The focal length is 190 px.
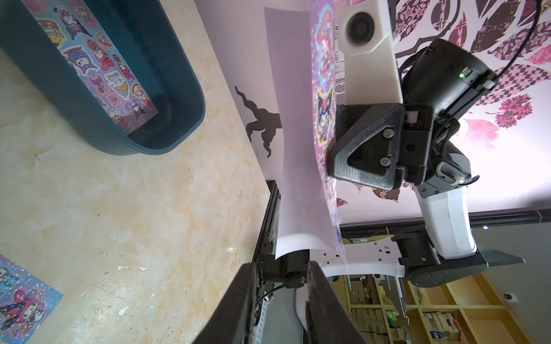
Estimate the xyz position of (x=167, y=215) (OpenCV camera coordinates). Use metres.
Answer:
(-0.164, 0.071, 0.288)

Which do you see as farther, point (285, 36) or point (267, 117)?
point (267, 117)

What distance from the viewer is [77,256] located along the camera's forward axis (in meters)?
0.184

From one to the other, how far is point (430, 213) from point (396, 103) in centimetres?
22.5

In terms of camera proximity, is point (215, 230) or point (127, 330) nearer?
point (127, 330)

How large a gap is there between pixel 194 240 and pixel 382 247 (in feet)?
1.250

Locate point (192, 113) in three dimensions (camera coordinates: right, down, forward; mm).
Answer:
(-134, -77, 302)

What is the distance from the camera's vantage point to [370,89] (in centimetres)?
17.0

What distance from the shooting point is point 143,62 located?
0.917 feet

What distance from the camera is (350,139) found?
12.8 cm

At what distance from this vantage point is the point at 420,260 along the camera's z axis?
371mm

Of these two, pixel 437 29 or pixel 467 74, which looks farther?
pixel 437 29

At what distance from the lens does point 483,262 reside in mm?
312

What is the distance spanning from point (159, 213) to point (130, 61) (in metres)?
0.202

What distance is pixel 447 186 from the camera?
0.802 feet

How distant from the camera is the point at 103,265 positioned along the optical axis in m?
0.202

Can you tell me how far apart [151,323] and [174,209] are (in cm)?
13.5
